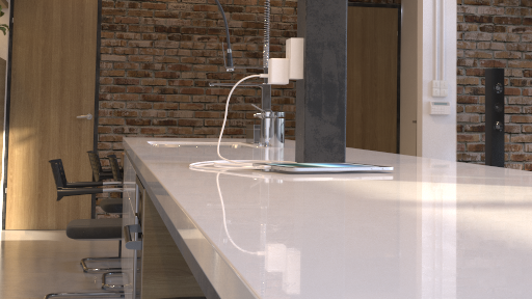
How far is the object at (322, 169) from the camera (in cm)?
188.3
